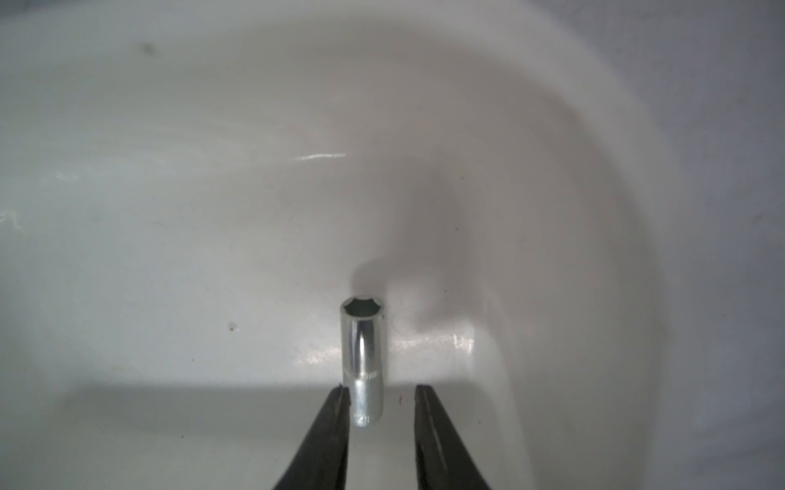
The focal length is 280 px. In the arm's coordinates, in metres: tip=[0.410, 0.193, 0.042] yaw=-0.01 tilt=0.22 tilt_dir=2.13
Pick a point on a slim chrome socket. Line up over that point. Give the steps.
Slim chrome socket: pixel (362, 352)
Spot straight below the gripper: (391, 356)
Offset right in the image ≈ -0.011 m
Offset up in the image ≈ 0.008 m
Image right, in the arm's axes = (cos(yaw), sin(yaw)) = (cos(-0.01), sin(-0.01)) = (1.000, -0.010)
Image up, in the arm's axes = (-sin(yaw), cos(yaw)) = (0.010, 1.000)
Move = offset right * image right + offset up * image up = -0.011 * (1.000, -0.010) + 0.008 * (0.010, 1.000) = (-0.011, 0.008) m
Goal = tip + move = (0.410, 0.193) + (-0.011, 0.008) = (0.399, 0.201) m
Length of the move = sqrt((-0.011)^2 + 0.008^2) = 0.014 m
Already lined up (within 0.02 m)? 0.014 < 0.02, so yes
